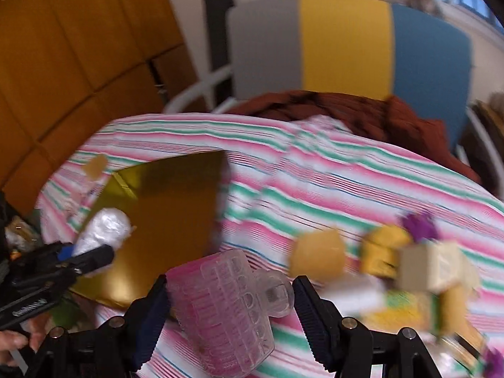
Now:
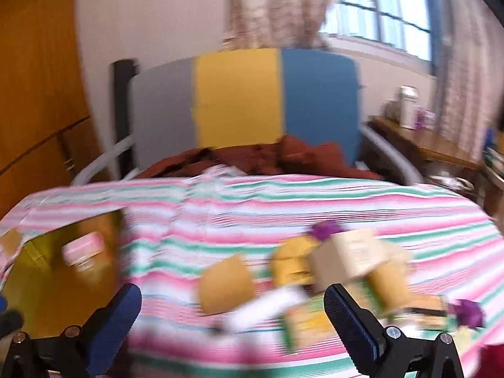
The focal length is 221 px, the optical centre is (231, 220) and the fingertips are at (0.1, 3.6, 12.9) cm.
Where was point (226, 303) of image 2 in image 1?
[315, 273]
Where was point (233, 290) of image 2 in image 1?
[324, 262]
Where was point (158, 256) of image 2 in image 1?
[256, 205]
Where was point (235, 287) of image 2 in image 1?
[326, 260]
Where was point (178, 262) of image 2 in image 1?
[275, 216]
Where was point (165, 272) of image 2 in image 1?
[261, 225]
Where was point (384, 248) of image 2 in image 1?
[462, 267]
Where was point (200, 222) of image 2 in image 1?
[302, 177]
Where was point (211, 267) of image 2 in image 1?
[308, 234]
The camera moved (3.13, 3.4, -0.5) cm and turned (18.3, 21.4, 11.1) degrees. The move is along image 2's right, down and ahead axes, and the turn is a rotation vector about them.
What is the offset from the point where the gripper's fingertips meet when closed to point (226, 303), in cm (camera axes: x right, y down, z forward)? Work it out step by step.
In image 1: (315, 273)
Lens distortion: small
Corrected for the turn = (315, 273) rotated by (-18.3, -21.4, -11.1) degrees = (249, 338)
Shift in y = 338 - 303 = 35 px
Pixels from centre = 338 - 220 = 118 px
Depth = (focal length * move down - pixels from centre * move ahead) / shift = (221 * 3.4 - 118 * (-0.5)) / 35 = (751.4 - (-59)) / 35 = 810.4 / 35 = 23.2 cm
Right of the camera ~ -0.6 cm
Down from the camera ~ 9.3 cm
Offset = (right, down, depth) - fingertips = (-0.6, 9.3, 23.2) - (0.1, 3.6, 12.9) = (-0.7, 5.7, 10.3) cm
Would the fingertips close on that exact spot? no
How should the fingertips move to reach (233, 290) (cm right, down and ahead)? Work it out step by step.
In image 1: (324, 262)
Lens distortion: small
Corrected for the turn = (324, 262) rotated by (-18.3, -21.4, -11.1) degrees = (254, 323)
Shift in y = 323 - 290 = 33 px
Pixels from centre = 323 - 220 = 103 px
Depth = (focal length * move down - pixels from centre * move ahead) / shift = (221 * 3.4 - 103 * (-0.5)) / 33 = (751.4 - (-51.5)) / 33 = 802.9 / 33 = 24.3 cm
Right of the camera ~ 0.2 cm
Down from the camera ~ 8.0 cm
Offset = (right, down, depth) - fingertips = (0.2, 8.0, 24.3) - (0.1, 3.6, 12.9) = (0.1, 4.4, 11.4) cm
Would the fingertips close on that exact spot? no
